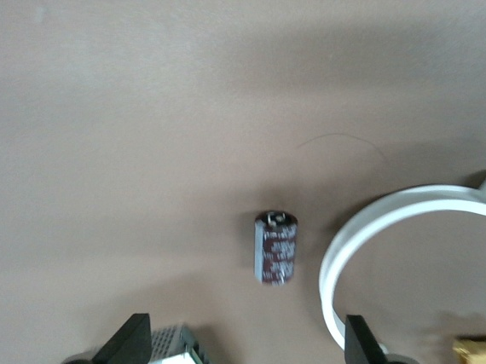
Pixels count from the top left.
**sideways + vertical offset from gripper axis to the dark capacitor
[centimeters]**
Move the gripper 1.4 centimeters to the right and 4.5 centimeters up.

**How much further along its pointing direction must the tool tip go to reach the level of the dark capacitor? [centimeters]**
Approx. 6.5 centimeters.

